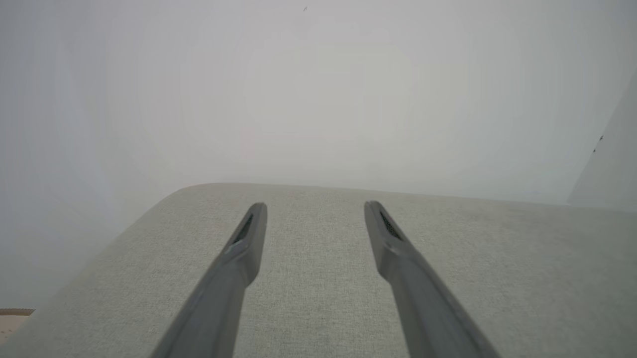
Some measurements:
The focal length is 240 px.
The z-distance from the camera to point column 386, row 342 is 22 cm.
The z-distance from the camera to point column 446, row 152 is 64 cm.
The z-distance from the camera to point column 389, row 225 is 9 cm.
